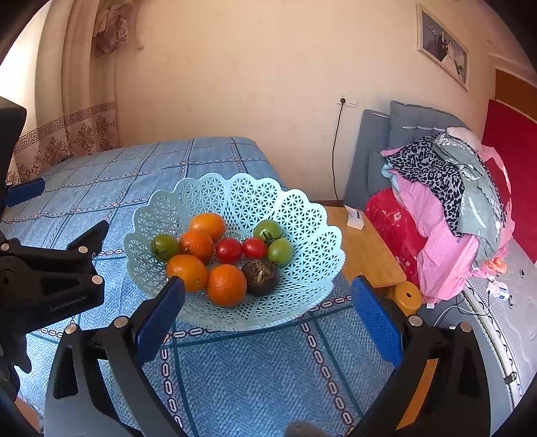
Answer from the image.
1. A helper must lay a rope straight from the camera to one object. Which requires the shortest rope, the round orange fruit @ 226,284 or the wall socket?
The round orange fruit
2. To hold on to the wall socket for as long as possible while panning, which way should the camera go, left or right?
Right
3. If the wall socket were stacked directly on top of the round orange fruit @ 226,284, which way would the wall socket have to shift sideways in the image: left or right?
Left
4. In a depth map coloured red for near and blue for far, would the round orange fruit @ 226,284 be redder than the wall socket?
Yes
